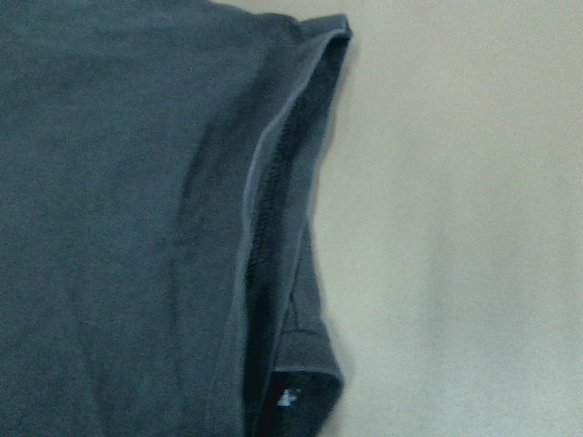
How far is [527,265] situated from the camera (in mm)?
218

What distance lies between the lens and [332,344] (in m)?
0.187

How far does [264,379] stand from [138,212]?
0.280 ft

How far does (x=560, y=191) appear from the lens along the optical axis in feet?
0.778

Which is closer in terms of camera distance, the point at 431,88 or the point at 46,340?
the point at 46,340

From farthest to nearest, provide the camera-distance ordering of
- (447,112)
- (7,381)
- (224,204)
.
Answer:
(447,112)
(224,204)
(7,381)

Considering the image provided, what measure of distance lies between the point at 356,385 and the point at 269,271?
0.063 meters

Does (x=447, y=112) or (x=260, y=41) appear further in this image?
(x=447, y=112)

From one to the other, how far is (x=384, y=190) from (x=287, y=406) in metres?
0.112

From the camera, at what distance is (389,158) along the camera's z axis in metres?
0.222

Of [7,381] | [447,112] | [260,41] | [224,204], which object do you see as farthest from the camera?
[447,112]

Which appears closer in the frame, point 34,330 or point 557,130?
point 34,330

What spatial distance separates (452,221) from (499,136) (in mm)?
65

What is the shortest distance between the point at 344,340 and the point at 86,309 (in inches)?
4.23

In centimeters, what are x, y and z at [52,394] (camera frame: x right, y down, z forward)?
(-8.5, 6.3, 14.8)

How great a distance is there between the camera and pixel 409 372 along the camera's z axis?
18.9 cm

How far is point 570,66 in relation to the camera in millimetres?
268

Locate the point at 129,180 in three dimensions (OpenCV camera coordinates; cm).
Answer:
(-7.0, -1.6, 18.1)

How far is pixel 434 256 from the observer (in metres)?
0.209

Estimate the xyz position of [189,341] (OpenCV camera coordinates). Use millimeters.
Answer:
(-40, 48, 163)

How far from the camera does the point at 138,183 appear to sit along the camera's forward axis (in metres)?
0.181

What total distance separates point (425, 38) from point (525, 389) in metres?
0.198

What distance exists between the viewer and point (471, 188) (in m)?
0.226
